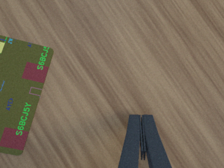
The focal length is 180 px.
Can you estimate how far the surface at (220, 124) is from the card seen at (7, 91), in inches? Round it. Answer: Approximately 7 inches.
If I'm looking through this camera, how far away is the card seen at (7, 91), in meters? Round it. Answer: 0.14 meters.
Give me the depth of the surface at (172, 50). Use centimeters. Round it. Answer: I'd estimate 16 centimeters.
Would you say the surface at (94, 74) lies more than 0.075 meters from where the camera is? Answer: yes
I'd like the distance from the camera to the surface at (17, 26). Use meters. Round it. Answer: 0.15 meters or so.
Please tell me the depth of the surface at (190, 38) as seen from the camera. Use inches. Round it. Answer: Depth: 6 inches.
